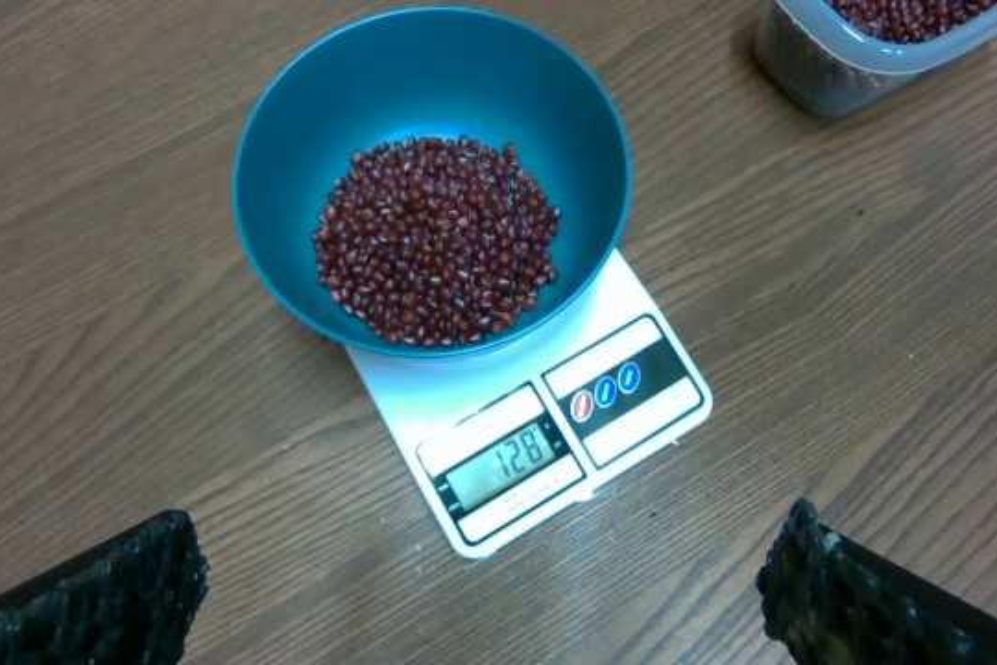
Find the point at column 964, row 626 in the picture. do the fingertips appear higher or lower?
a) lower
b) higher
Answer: b)
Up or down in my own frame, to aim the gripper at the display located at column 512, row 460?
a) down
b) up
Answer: a)
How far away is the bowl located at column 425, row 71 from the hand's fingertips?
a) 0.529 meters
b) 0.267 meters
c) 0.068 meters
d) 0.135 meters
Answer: b)
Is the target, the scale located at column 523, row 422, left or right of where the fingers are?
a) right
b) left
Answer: a)
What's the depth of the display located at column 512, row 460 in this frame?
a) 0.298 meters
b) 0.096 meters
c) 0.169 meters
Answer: a)
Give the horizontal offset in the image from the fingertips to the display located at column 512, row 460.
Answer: 0.009 meters right.
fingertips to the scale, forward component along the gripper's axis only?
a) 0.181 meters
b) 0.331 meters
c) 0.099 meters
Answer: a)
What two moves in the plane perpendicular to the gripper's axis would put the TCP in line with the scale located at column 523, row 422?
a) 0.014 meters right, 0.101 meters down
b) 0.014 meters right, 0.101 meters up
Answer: a)
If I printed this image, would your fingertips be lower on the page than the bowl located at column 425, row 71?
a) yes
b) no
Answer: a)
